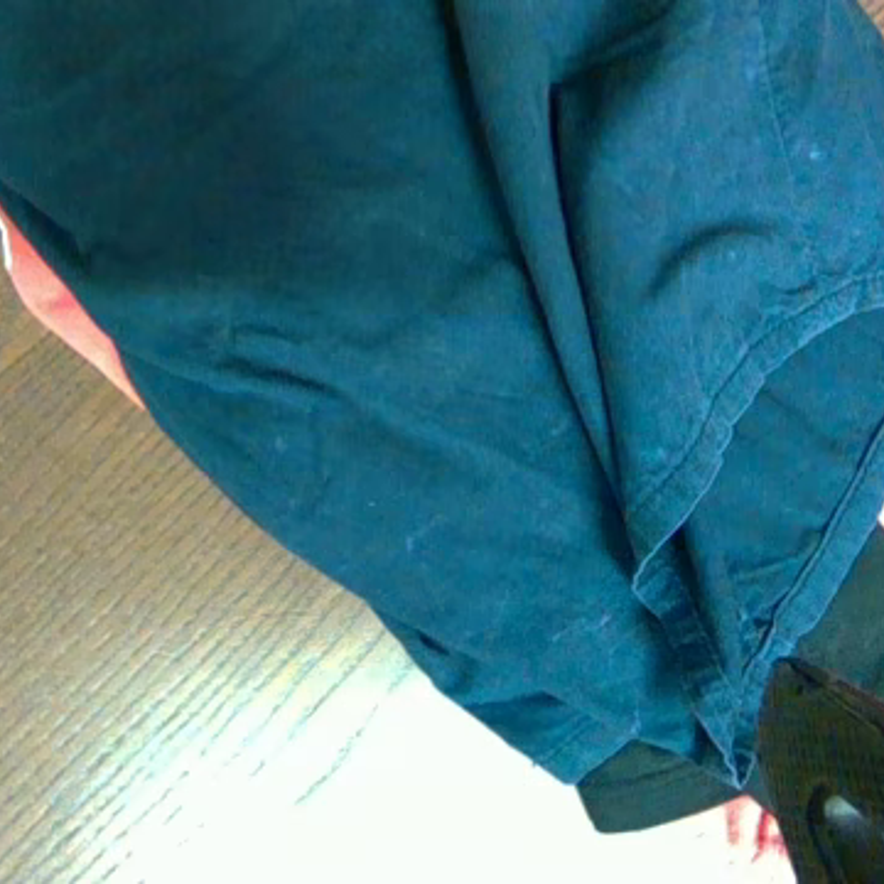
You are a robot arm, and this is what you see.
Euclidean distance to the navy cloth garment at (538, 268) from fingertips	15.2 cm
